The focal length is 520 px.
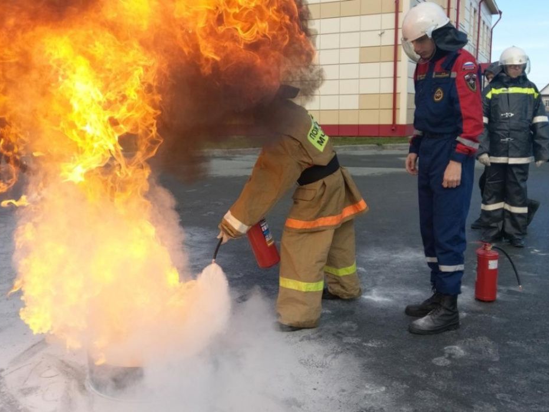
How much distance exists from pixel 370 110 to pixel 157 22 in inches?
684

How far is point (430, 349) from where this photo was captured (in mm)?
3292

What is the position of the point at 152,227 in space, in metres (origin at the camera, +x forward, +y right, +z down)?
(3.13, -0.73, 0.13)

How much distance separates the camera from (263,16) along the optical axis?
100 inches

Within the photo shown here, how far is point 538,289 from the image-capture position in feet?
14.2

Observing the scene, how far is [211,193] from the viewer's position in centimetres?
900

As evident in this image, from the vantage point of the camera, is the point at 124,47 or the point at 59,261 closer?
the point at 124,47

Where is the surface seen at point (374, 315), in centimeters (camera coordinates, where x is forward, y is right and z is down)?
(382, 73, 80)

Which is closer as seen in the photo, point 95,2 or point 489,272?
point 95,2

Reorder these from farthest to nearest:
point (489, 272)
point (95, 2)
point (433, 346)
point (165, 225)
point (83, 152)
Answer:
point (165, 225) → point (489, 272) → point (433, 346) → point (83, 152) → point (95, 2)

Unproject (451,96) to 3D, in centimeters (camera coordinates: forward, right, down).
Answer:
(346, 117, -73)

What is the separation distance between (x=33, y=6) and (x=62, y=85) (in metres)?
0.41

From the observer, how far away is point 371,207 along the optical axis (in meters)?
7.80

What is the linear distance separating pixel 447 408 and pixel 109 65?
2.38 metres

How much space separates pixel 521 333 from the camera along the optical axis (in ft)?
11.5

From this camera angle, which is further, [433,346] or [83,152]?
[433,346]

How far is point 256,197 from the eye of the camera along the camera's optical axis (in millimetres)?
3354

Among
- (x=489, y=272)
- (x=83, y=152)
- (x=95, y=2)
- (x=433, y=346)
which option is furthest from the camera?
(x=489, y=272)

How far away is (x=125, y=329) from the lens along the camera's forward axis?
2.82 meters

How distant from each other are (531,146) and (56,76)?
497 cm

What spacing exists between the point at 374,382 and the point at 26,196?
8.00ft

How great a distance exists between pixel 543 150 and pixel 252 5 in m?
4.23

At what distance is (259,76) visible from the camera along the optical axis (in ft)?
8.82
